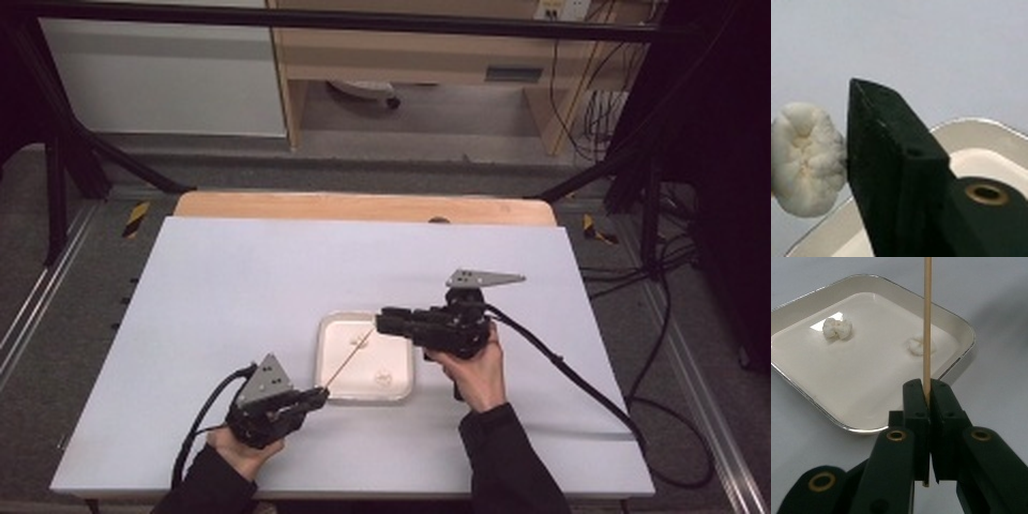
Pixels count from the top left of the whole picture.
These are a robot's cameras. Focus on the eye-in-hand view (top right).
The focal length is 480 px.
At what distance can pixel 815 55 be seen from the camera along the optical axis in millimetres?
410

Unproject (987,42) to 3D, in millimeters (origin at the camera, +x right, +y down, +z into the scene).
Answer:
(57, -59, 346)

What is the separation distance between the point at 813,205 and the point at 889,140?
0.019 meters

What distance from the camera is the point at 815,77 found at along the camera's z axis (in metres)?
0.387

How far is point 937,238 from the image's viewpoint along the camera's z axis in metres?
0.078

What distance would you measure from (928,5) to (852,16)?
7.1cm

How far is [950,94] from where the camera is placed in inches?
12.73

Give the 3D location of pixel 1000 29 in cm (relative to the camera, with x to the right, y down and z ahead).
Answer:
(6.6, -6.8, 34.9)

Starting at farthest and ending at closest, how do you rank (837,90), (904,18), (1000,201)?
(904,18) > (837,90) > (1000,201)

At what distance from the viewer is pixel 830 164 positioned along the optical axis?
87mm

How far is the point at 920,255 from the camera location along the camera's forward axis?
3.21 inches

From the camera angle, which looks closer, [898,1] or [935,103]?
[935,103]

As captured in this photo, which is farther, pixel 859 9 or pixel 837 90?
pixel 859 9

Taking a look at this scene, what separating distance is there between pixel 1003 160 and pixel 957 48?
4.23 inches

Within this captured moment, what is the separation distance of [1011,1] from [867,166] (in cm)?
30.6

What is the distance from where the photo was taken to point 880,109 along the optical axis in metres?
0.091

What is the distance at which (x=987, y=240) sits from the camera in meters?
0.065

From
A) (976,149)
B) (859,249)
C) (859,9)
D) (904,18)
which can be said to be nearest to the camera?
(859,249)

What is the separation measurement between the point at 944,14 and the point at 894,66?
0.062 metres

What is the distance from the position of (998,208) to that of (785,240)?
23.4cm

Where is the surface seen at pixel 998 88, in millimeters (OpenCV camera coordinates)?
(57, -25, 314)

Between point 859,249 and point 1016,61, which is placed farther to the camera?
point 1016,61

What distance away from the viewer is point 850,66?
1.251 ft
